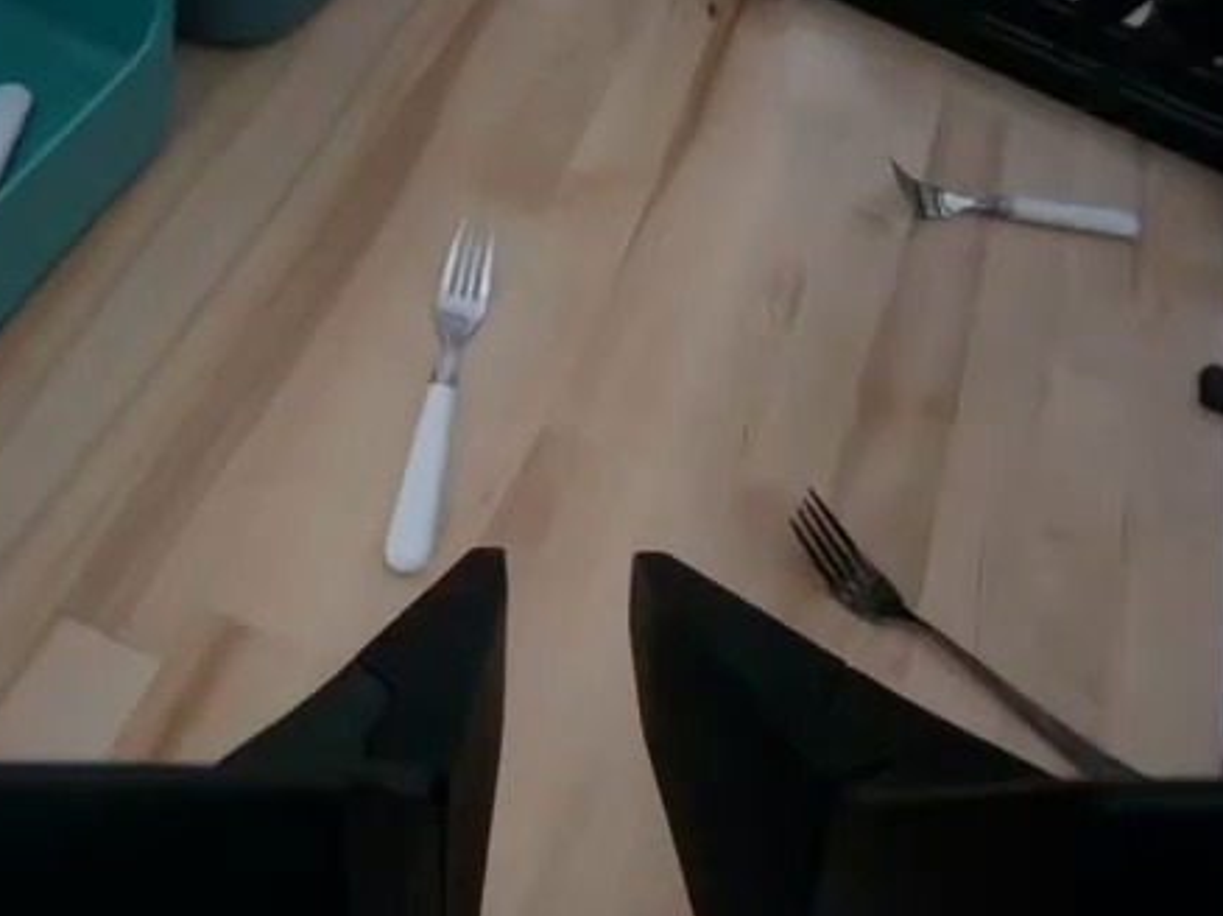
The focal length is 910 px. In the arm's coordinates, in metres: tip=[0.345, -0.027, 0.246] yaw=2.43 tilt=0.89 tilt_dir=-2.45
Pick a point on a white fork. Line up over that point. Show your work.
White fork: pixel (434, 411)
Where the gripper would land: (391, 842)
Offset right in the picture: about 0.007 m
Offset up in the picture: about 0.171 m
Picture right, in the arm's axes = (cos(yaw), sin(yaw)) = (cos(2.43), sin(2.43)) = (-0.757, 0.653)
Picture up, in the arm's axes = (-sin(yaw), cos(yaw)) = (-0.653, -0.757)
Move = offset right * picture right + offset up * picture up = 0.007 * (-0.757, 0.653) + 0.171 * (-0.653, -0.757) = (-0.117, -0.125) m
Target = tip + move = (0.345, -0.027) + (-0.117, -0.125) = (0.228, -0.152) m
Length of the move = sqrt((-0.117)^2 + (-0.125)^2) = 0.171 m
Lined up before moving (within 0.02 m)? 0.171 >= 0.02, so no
